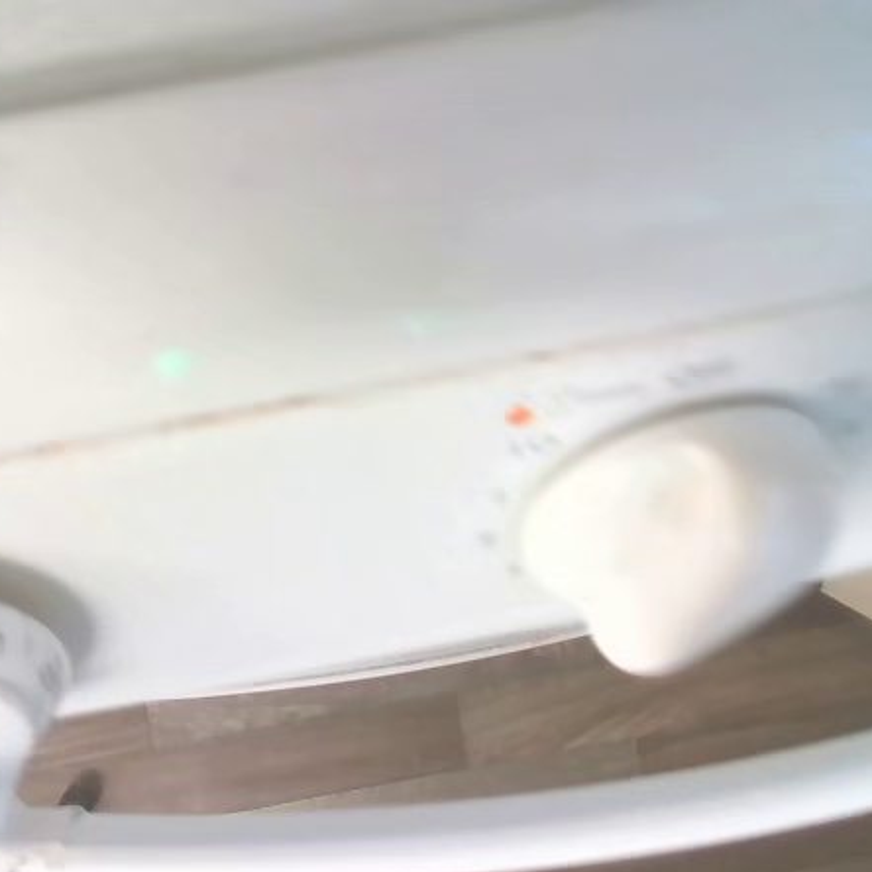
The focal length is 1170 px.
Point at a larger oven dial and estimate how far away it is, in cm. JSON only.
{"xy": [684, 529], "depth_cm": 17.0}
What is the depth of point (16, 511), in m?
0.17
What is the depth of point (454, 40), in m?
0.14
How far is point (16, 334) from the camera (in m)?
0.14
